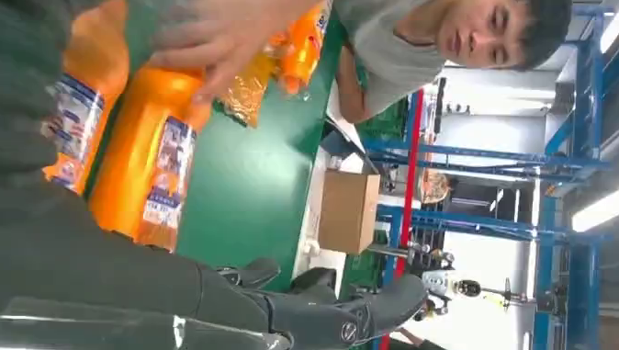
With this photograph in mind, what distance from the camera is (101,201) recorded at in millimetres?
337

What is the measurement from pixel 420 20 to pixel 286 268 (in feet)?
1.954

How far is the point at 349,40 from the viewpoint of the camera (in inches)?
40.36

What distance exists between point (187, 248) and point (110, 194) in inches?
8.08

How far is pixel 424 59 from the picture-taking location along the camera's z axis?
90.3 cm

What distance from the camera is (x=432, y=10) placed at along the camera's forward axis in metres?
0.810

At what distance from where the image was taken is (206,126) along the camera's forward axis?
0.534 metres

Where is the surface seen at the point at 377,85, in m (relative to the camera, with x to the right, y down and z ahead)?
(0.172, -0.226, 1.007)

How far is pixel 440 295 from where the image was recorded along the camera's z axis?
10.065ft

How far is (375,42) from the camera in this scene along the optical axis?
92.9 cm

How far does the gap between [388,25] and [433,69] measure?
0.145 meters

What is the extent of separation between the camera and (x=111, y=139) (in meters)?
0.361

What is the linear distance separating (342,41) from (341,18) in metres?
0.059

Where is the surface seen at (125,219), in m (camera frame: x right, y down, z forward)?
(-0.156, 0.037, 0.342)

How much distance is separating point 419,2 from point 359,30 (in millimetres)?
154

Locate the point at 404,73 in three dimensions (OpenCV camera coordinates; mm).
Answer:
(228, -244, 947)

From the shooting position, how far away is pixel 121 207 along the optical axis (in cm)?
34.1
